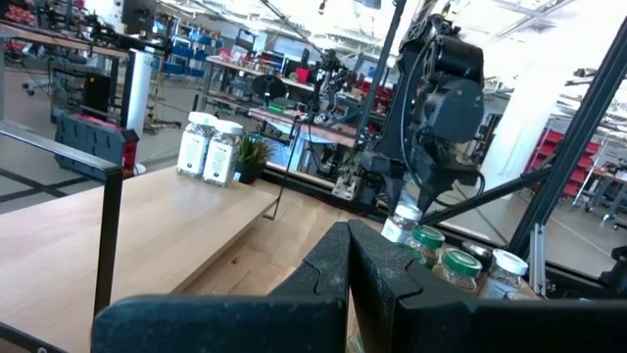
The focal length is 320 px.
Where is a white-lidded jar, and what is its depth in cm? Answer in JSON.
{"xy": [507, 269], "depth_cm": 41.6}
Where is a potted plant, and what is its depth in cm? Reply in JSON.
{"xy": [256, 150], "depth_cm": 70.6}
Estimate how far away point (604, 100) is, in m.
0.614
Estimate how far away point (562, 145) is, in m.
0.657
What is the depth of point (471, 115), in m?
0.388
